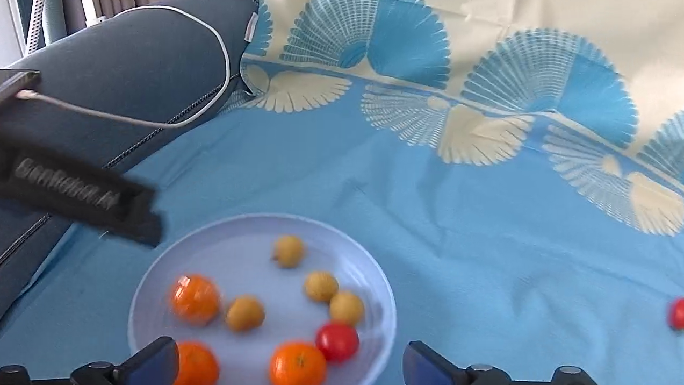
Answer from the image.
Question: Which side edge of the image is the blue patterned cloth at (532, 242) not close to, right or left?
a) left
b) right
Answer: a

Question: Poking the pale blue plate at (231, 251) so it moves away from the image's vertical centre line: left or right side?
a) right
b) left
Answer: a

